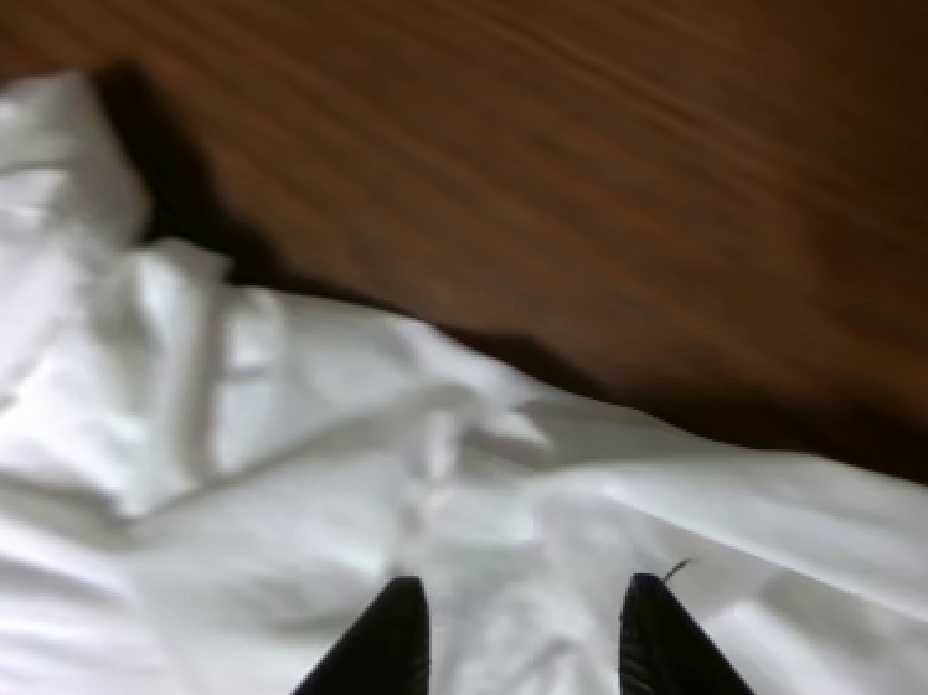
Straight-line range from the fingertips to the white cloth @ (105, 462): 198 mm.
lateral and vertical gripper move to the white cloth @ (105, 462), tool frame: Left by 130 mm and down by 64 mm.
